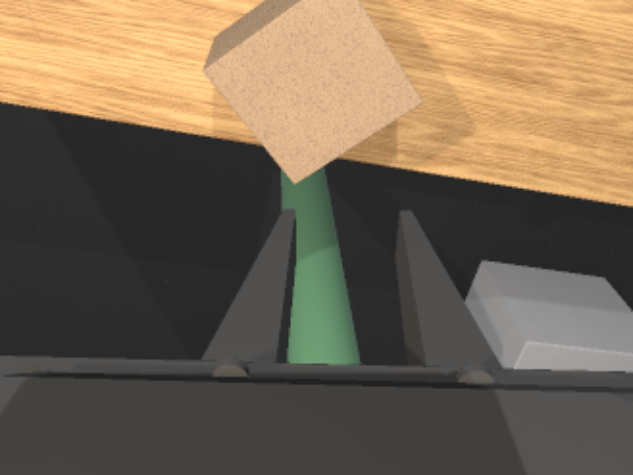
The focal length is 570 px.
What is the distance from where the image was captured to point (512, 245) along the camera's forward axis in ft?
5.472

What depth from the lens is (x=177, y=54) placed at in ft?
1.514

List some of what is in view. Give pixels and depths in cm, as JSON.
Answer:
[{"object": "box", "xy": [310, 72], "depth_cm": 38.0}]

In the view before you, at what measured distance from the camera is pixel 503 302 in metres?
1.540

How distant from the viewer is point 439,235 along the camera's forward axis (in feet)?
5.351

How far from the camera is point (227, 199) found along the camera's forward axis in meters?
1.517

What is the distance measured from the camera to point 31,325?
1704 millimetres

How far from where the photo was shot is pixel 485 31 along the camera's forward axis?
0.468 metres

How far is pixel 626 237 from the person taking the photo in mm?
1682
